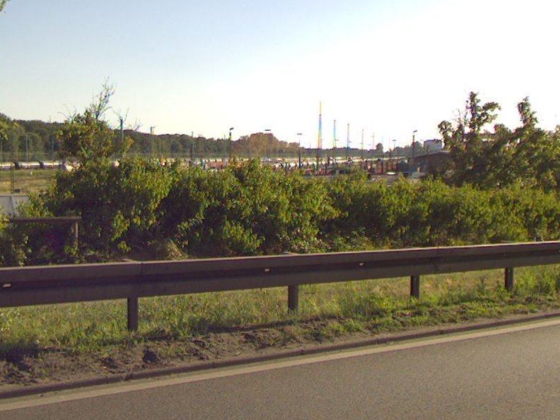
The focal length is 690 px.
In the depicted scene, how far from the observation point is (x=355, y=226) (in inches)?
559

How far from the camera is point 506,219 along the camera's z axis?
17.5 m

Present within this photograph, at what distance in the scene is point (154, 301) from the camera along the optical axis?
294 inches

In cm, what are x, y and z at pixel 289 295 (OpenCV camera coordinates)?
(7, 88, 762)

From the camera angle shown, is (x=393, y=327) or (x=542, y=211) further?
(x=542, y=211)

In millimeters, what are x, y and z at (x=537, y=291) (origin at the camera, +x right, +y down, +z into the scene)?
(3203, 999, 9709)

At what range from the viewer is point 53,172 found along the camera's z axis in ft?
54.9

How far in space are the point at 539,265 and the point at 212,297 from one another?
628 centimetres

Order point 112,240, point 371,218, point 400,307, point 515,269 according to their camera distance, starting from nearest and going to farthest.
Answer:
1. point 400,307
2. point 112,240
3. point 515,269
4. point 371,218

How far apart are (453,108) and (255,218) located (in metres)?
12.2

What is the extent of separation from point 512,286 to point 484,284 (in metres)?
0.48

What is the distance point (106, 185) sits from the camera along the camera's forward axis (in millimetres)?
11240

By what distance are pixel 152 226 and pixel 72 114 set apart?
6734 mm

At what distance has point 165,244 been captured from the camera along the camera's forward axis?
10727 mm

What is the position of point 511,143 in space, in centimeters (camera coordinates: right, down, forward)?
(677, -196, 2252)

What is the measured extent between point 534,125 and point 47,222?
16.7m

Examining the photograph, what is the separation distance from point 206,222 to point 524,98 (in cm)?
1577

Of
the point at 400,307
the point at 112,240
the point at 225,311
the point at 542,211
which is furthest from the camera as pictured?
the point at 542,211

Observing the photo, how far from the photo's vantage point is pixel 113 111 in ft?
57.2

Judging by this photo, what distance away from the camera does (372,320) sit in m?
7.55

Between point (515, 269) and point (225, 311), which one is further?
point (515, 269)

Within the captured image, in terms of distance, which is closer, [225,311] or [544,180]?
[225,311]

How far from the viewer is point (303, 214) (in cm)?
1343
